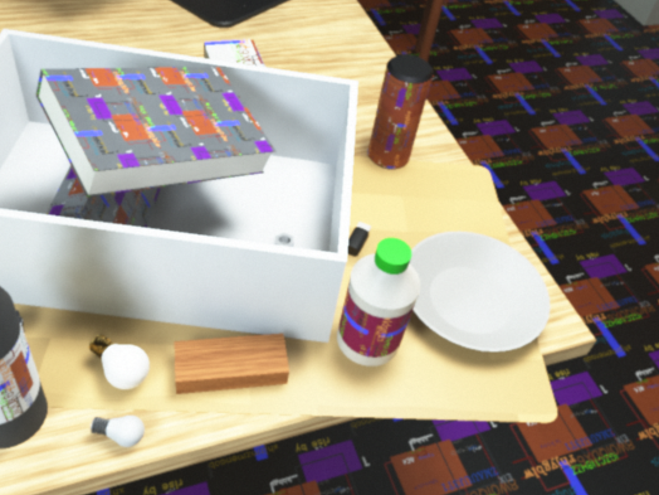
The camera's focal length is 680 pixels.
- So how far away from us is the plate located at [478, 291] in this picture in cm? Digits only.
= 71.6
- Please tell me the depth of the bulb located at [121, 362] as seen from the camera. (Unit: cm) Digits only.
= 57.3
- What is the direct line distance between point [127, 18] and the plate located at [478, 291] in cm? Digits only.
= 64.4
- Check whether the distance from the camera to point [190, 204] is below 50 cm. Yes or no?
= No.
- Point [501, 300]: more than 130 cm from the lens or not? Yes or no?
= No.
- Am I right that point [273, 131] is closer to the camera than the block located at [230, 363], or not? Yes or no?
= No.
